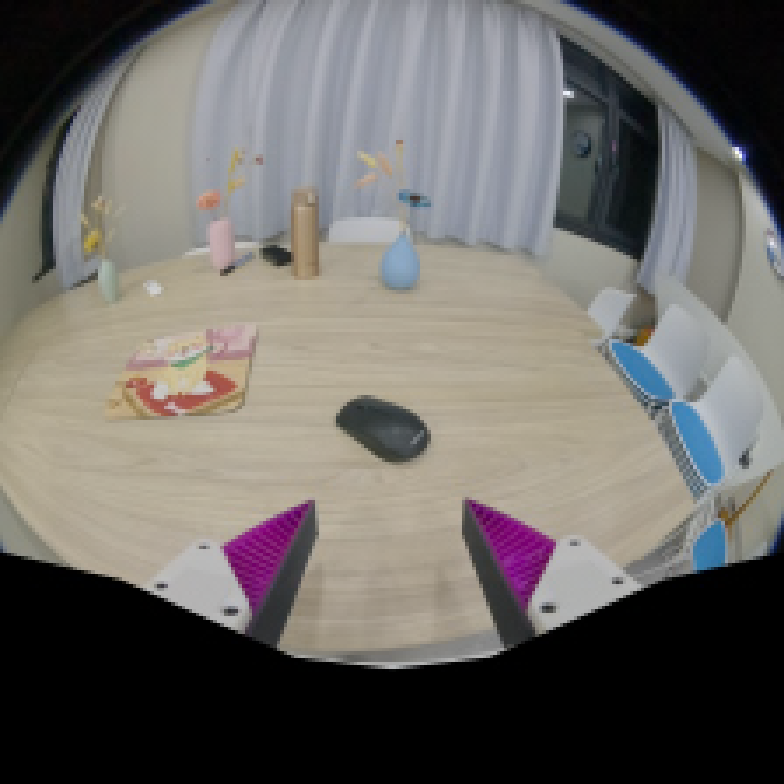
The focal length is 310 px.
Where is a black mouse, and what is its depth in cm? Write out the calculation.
Pixel: (393, 435)
Opposite edges: (369, 446), (399, 407)
Size in the image = sqrt((399 - 369)^2 + (446 - 407)^2) = 49 px
Real size: about 5.3 cm
Depth = focal length * real size / size in the image = 310 * 5.3 / 49 = 33.5 cm
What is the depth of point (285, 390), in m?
0.389
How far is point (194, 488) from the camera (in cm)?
26.5
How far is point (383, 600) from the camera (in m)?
0.216
